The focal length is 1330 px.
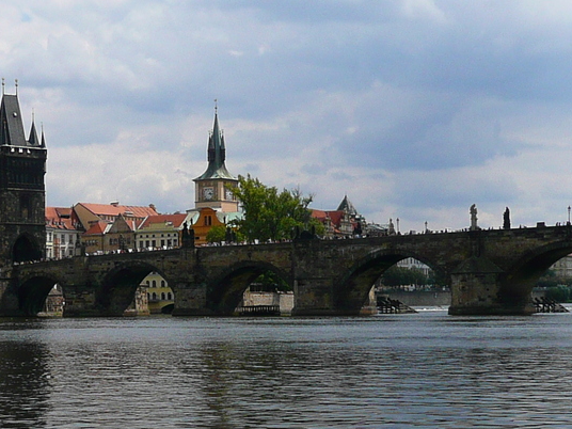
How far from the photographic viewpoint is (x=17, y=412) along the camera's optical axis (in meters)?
24.9

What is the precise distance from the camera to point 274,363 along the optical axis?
140ft

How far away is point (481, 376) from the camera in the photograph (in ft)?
117

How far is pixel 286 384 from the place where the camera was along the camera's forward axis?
32588 mm

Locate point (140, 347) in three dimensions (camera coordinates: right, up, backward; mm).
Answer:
(-6336, -5791, -57465)

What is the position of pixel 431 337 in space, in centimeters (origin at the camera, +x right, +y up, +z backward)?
(701, -603, -6558)

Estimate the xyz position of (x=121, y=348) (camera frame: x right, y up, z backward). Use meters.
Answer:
(-7.10, -5.78, -56.81)

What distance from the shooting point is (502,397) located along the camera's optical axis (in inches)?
1115

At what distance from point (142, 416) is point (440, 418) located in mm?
5269

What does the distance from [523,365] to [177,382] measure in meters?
12.1

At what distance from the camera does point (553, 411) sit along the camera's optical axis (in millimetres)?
24887

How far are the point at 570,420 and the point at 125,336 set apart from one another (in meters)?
52.8

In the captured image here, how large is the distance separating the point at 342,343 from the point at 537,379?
26.6 meters

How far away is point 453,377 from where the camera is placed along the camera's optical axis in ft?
116

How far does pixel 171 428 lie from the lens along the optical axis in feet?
70.9

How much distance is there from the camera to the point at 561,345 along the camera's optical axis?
55.2 metres
